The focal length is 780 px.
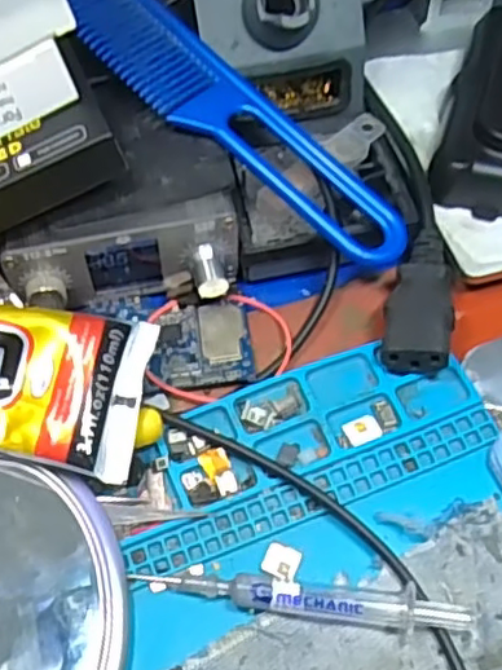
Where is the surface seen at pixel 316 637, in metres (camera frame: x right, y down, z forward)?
(0.021, 0.094, 0.239)

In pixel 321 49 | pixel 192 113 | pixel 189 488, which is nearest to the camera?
pixel 189 488

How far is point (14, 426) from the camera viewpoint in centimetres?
24.8

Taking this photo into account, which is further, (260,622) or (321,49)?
(321,49)

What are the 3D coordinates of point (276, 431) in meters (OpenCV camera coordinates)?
(0.009, 0.034, 0.272)

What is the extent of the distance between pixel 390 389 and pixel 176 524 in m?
0.089

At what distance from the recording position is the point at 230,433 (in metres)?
0.272

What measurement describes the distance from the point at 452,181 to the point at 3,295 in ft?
0.571

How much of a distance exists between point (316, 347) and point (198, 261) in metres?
0.055

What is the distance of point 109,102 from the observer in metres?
0.314

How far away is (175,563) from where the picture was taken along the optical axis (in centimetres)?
25.1

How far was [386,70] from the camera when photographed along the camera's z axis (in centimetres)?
36.0

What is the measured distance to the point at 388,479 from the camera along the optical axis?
26.5 cm

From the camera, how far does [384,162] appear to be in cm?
33.0

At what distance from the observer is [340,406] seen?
10.90 inches

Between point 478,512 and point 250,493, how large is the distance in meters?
0.074

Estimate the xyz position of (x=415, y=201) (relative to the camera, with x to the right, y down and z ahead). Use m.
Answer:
(0.064, -0.051, 0.313)

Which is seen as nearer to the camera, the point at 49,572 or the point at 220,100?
the point at 49,572

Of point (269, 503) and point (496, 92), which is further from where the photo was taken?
point (496, 92)

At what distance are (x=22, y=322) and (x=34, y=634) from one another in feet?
0.325

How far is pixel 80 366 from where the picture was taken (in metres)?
0.255

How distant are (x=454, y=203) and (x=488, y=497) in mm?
117

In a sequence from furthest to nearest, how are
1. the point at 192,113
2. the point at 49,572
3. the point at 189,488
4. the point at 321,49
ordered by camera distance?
the point at 321,49, the point at 192,113, the point at 189,488, the point at 49,572
